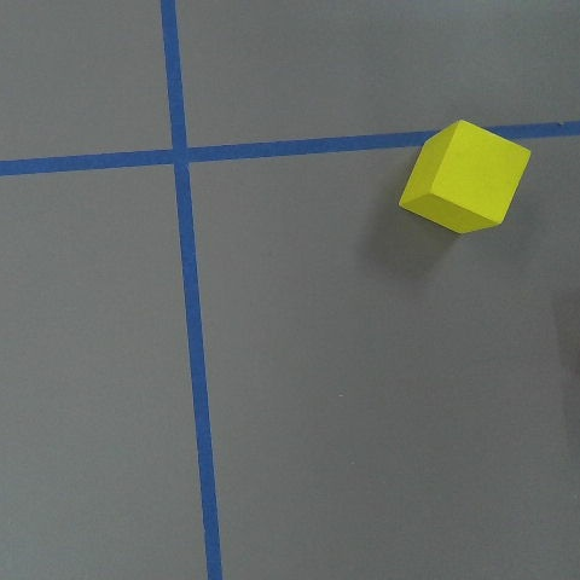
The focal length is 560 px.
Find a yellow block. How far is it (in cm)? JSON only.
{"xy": [468, 172], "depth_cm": 33.8}
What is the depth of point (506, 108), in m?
0.389
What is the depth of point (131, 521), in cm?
38.0
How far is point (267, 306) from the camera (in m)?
0.383
